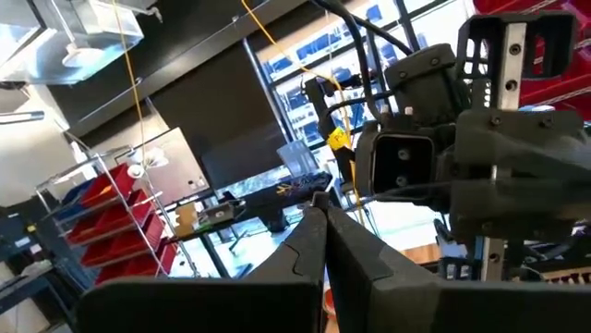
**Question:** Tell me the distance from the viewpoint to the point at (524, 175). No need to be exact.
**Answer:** 15 centimeters

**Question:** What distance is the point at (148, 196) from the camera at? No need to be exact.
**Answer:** 367 centimeters

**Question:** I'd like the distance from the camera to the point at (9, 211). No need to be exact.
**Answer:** 349 centimeters

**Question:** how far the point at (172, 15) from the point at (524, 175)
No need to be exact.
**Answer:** 417 centimeters

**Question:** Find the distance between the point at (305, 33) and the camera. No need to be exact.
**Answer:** 336 centimeters

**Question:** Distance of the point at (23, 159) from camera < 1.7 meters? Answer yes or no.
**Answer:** no

